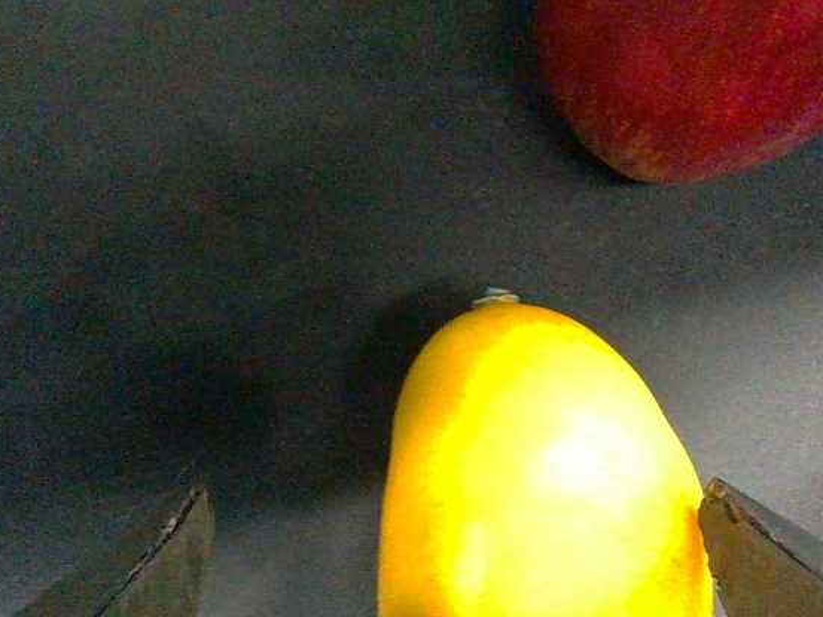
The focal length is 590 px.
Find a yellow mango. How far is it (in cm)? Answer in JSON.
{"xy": [543, 519], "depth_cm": 8.9}
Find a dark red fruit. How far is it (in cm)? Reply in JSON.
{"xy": [692, 75], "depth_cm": 10.6}
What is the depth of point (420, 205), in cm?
15.5
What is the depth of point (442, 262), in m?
0.153
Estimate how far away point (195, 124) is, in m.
0.158
